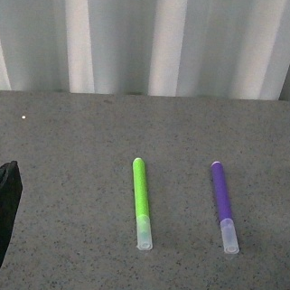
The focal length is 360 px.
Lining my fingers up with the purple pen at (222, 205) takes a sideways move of 10.4 centimetres right.
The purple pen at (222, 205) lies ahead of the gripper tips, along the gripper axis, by 23.7 centimetres.
